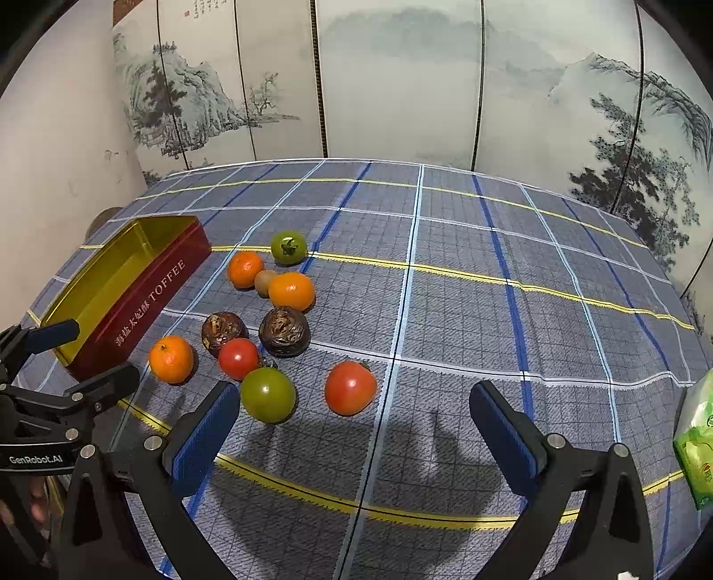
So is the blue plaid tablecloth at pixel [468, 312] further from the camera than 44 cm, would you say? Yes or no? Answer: No
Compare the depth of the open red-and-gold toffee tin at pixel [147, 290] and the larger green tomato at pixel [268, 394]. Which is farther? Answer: The open red-and-gold toffee tin is the more distant one.
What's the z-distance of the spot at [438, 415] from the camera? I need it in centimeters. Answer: Estimated at 16.6 cm.
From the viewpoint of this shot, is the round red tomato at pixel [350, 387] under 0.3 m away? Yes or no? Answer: Yes
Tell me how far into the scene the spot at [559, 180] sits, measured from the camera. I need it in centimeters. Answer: Somewhere near 59.4 cm.
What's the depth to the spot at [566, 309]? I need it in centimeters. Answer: About 21.9 cm.
